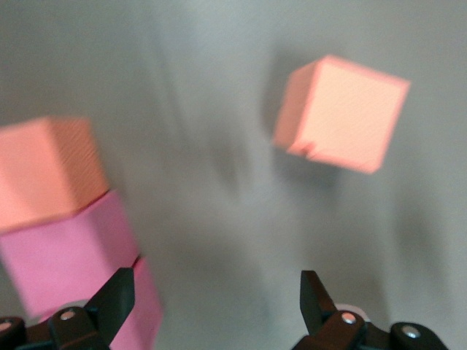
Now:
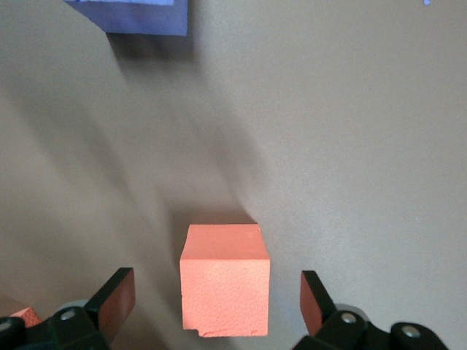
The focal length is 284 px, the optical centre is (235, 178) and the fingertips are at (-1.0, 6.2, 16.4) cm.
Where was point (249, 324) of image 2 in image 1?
[367, 149]
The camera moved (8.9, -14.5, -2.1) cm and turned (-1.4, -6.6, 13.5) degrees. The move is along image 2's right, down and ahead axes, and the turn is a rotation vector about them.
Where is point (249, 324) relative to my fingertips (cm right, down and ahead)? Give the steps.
In image 1: (367, 149)
Lens distortion: small
Without the rotation = (367, 149) rotated by (1.4, 6.6, -13.5) degrees = (397, 104)
Disparity in y = 104 - 324 = -220 px
Pixels from centre = 104 - 178 = -74 px
Depth = (focal length * move down - pixels from centre * move ahead) / disparity = (284 * (-14.5) - (-74) * (-2.1)) / (-220) = (-4118 - 155.4) / (-220) = -4273.4 / (-220) = 19.4 cm
Right of the camera = (x - centre x) * depth / focal length = (249 - 235) * 19.4 / 284 = 1.0 cm
Down from the camera = (y - centre y) * depth / focal length = (324 - 178) * 19.4 / 284 = 10.0 cm
From the fingertips = (right, down, depth) - fingertips = (1.0, 10.0, 19.4) - (-1.0, 6.2, 16.4) = (2.0, 3.8, 3.0) cm
Between the fingers? no
